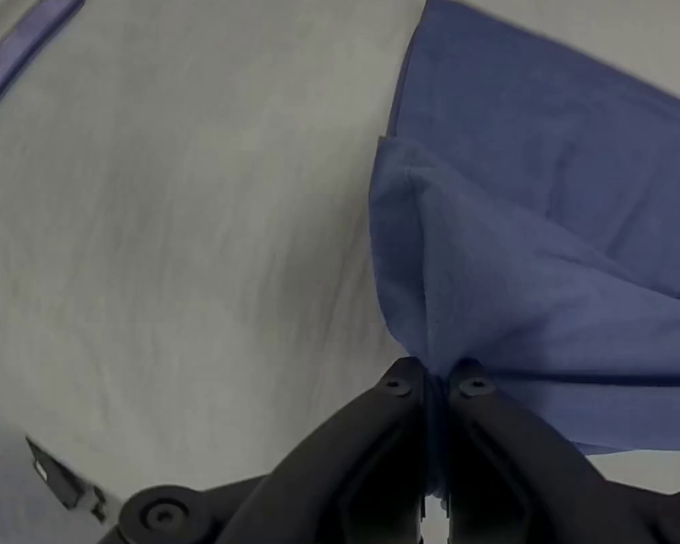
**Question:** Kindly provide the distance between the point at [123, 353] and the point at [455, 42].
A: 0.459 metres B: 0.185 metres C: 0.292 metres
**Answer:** C

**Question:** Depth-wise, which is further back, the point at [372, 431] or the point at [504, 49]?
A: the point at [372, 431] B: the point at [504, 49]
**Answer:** B

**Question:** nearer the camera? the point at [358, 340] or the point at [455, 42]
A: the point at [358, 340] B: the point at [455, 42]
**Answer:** A

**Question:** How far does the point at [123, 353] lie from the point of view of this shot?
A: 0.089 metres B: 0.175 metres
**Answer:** B

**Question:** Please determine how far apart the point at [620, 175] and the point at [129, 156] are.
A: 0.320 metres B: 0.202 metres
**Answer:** A

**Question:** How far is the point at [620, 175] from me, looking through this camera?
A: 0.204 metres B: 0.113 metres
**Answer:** A

